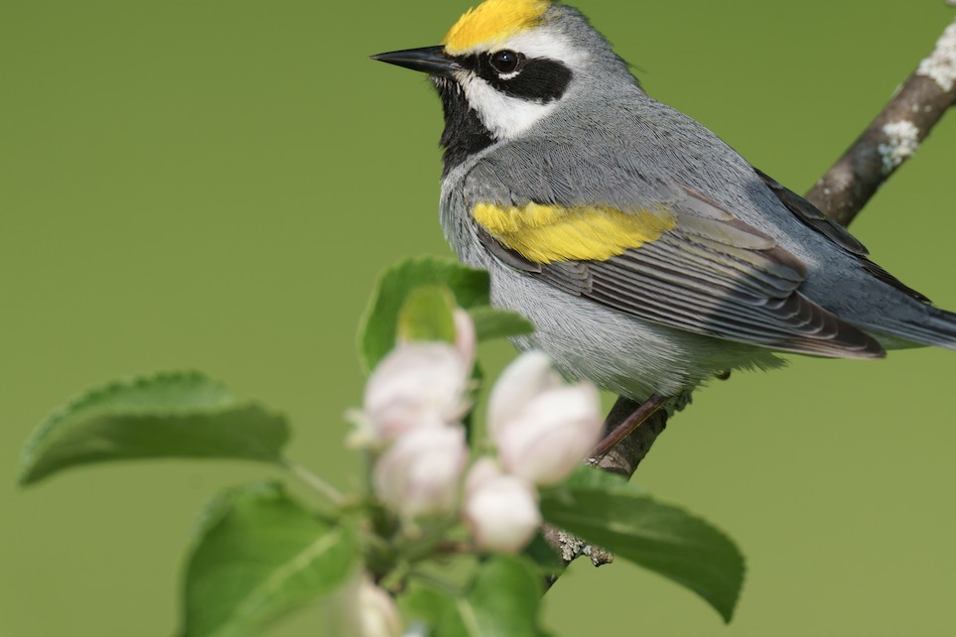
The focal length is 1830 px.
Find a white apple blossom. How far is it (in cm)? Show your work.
Location: (542, 421)
Endpoints: (523, 354), (559, 480)
Apparent size = √((559 - 523)² + (480 - 354)²) = 131 px
Real size ≈ 1.9 cm
Depth = focal length · real size / apparent size = 1830 · 1.9 / 131 = 26.5 cm
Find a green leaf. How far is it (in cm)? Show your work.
Location: (153, 427)
Endpoints: (31, 436), (284, 417)
Apparent size = √((284 - 31)² + (436 - 417)²) = 254 px
Real size ≈ 3.7 cm
Depth = focal length · real size / apparent size = 1830 · 3.7 / 254 = 26.7 cm
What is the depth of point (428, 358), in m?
0.266
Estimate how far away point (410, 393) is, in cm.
26.4
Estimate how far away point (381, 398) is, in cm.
26.4
